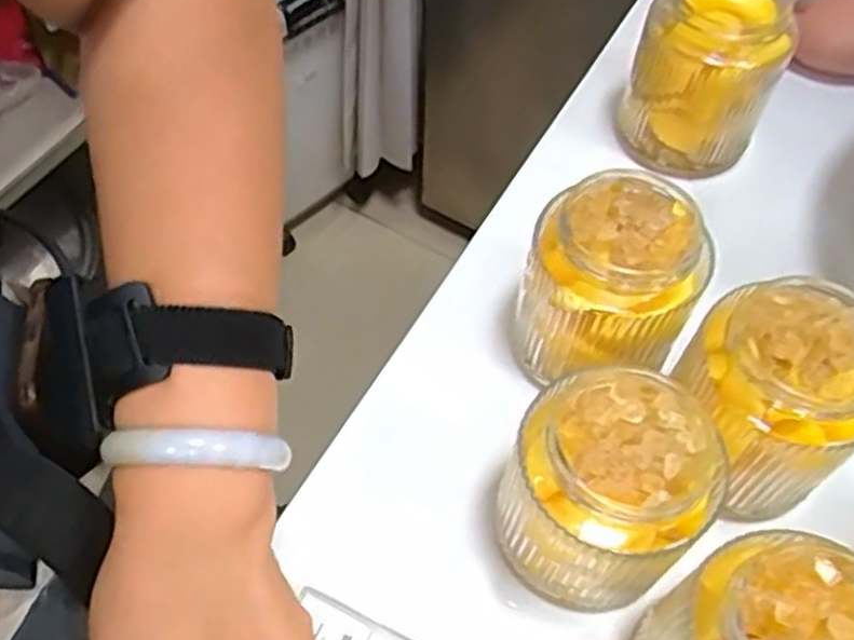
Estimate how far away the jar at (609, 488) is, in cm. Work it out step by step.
Opposite edges: (608, 366), (606, 612)
Real size ~ 11.2 cm
Size in the image = sqrt((608 - 606)**2 + (612 - 366)**2) = 246 px
Focal length ~ 820 px
Distance = focal length * real size / size in the image = 820 * 11.2 / 246 = 37.3 cm
